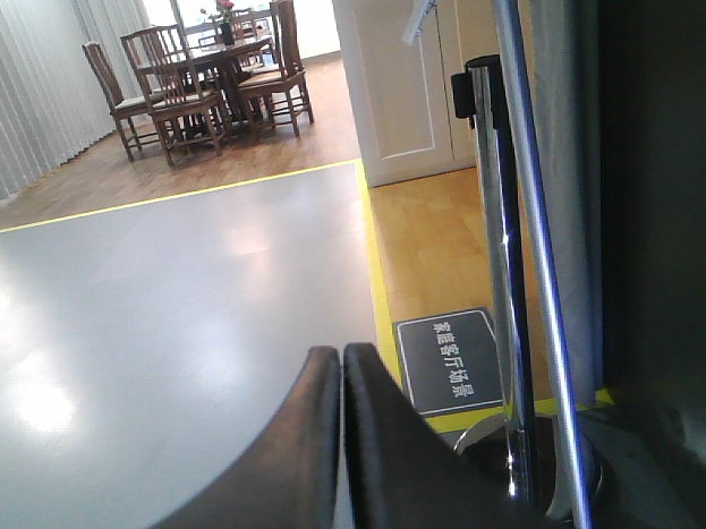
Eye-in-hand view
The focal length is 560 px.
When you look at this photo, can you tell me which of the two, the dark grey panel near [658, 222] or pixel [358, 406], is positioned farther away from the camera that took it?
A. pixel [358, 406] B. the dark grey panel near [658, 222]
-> B
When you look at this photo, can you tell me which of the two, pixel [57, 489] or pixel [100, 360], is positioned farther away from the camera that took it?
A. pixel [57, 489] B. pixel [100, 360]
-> B
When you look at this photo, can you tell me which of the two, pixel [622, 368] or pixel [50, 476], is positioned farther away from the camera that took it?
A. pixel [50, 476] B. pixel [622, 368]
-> A
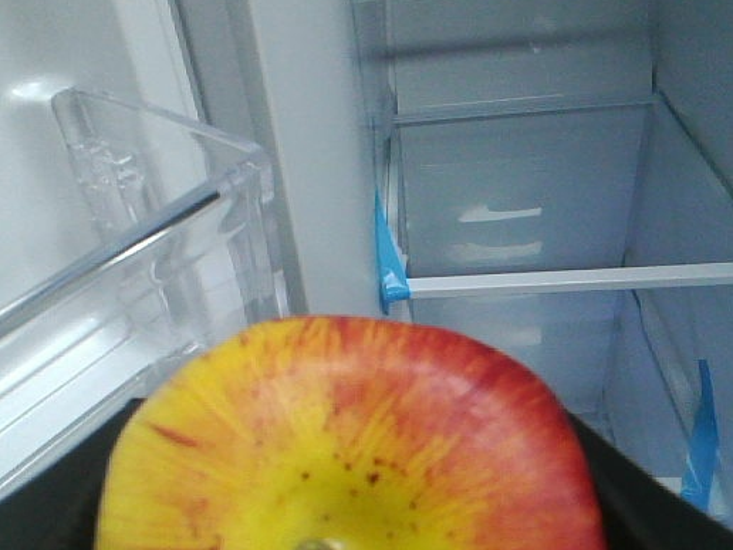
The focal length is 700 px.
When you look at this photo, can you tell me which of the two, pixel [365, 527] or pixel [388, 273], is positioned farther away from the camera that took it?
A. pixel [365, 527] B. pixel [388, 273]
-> B
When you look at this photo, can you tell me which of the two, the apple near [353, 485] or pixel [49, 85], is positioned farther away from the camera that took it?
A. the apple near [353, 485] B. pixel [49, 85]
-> B
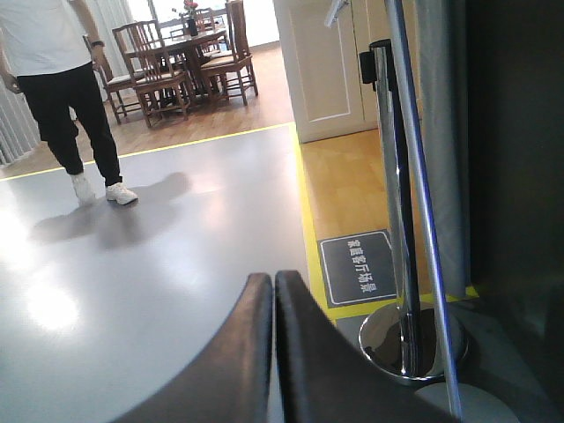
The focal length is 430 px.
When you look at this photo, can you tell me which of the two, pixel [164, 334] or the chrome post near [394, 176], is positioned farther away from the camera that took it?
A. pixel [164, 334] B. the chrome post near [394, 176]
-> A
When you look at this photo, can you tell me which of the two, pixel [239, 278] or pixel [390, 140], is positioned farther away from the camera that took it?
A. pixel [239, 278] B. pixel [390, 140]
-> A
